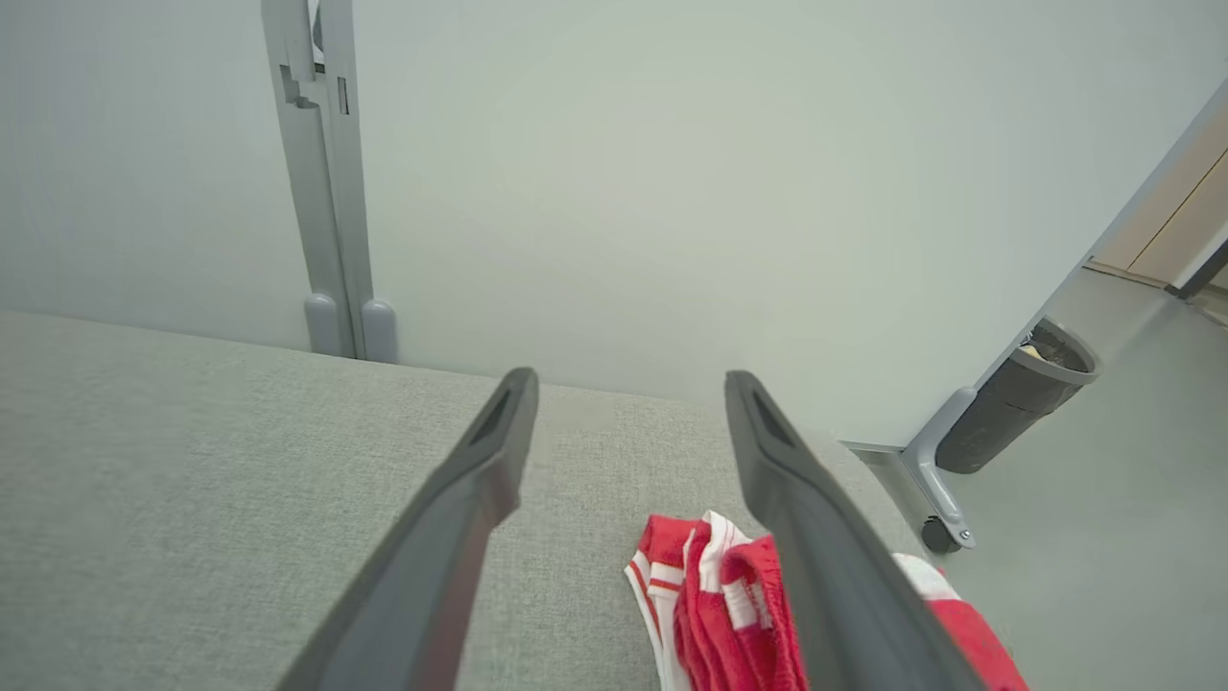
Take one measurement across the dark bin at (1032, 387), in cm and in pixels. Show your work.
Physical span ≈ 37.5 cm
Edges: (956, 471), (1078, 338)
Span in the image = √((1078 - 956)² + (471 - 338)²) = 180 px
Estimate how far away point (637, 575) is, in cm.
26.2
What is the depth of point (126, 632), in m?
0.185
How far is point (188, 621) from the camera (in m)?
0.195
